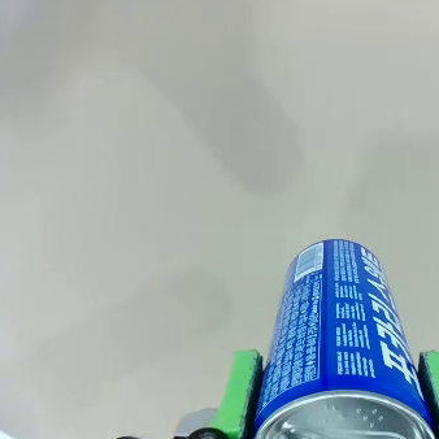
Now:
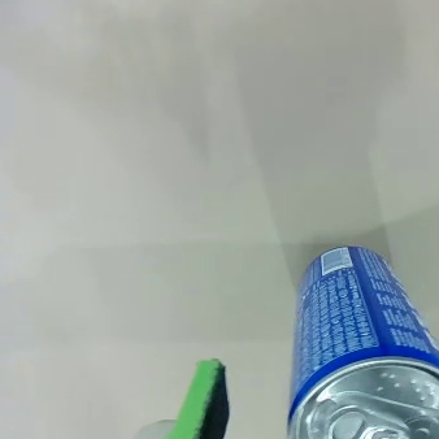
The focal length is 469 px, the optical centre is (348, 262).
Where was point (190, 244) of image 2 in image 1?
[40, 151]
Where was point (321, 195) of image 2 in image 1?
[103, 83]
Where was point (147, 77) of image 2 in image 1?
out of view
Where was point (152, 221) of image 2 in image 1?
[17, 148]
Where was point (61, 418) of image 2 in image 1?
[6, 323]
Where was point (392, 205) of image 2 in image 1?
[149, 68]
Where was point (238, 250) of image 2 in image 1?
[67, 141]
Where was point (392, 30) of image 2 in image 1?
out of view
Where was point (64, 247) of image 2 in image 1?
out of view
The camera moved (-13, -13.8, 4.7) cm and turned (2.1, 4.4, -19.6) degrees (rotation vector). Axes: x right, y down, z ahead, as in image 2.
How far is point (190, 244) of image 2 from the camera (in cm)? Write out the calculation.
In image 1: (40, 151)
Lens distortion: too large to triangulate
Depth: about 22.7 cm
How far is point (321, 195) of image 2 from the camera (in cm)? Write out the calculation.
In image 1: (103, 83)
Lens distortion: too large to triangulate
Depth: about 22.9 cm
